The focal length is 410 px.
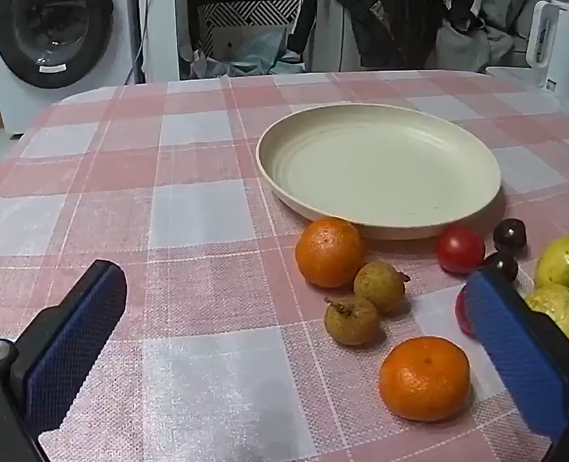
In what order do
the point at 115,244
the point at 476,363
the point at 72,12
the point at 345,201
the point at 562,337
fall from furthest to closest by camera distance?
the point at 72,12 → the point at 345,201 → the point at 115,244 → the point at 476,363 → the point at 562,337

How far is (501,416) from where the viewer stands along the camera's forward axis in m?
0.165

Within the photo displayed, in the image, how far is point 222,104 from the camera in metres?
0.464

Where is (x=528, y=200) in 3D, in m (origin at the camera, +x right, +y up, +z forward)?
(0.208, 0.017, 0.303)

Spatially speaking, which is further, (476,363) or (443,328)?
(443,328)

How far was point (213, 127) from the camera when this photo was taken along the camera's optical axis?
416 mm

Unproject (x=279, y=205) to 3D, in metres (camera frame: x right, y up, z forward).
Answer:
(-0.004, 0.019, 0.308)

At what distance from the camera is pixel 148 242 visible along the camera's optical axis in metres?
0.273

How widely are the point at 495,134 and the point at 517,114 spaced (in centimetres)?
9.7

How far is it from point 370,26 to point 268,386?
106.7 cm

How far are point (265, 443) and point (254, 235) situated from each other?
14.8 cm

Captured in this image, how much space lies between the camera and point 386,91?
0.502m

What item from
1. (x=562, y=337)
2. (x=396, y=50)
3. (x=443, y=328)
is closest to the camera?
(x=562, y=337)

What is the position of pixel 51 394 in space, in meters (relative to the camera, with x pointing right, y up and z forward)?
(-0.049, -0.038, 0.072)

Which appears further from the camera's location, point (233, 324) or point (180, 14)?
point (180, 14)

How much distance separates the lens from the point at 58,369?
0.076 metres

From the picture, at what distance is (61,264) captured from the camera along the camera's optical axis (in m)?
0.249

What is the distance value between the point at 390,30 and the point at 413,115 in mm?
784

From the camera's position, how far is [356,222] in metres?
0.246

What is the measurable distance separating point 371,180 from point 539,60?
784 millimetres

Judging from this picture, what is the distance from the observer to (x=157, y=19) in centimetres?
121.2

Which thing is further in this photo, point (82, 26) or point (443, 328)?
point (82, 26)

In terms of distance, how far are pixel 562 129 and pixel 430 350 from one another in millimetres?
416
